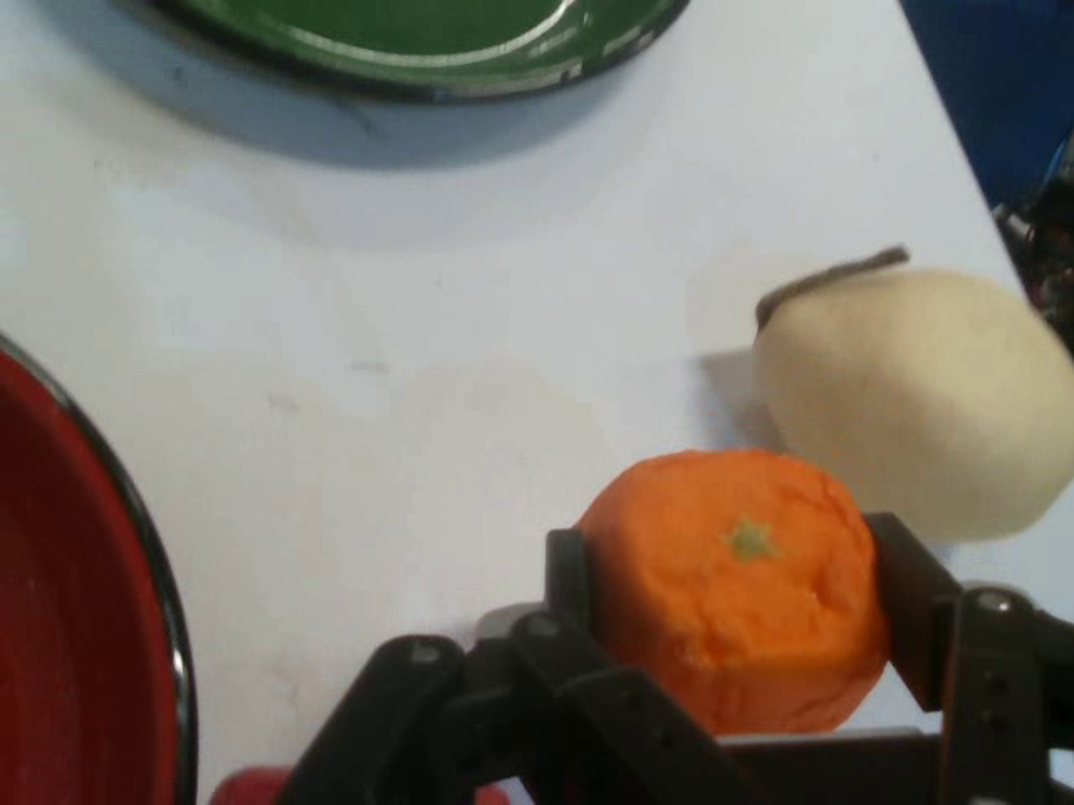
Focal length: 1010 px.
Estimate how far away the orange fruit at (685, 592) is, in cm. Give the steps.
Real span ≈ 4.9 cm
Endpoints: (571, 592), (878, 592)
Span in the image = 878 - 571 = 307 px
Depth = focal length × real span / span in the image = 1010 × 4.9 / 307 = 16.1 cm
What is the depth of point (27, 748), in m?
0.213
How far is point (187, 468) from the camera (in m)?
0.255
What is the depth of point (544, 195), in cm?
32.2
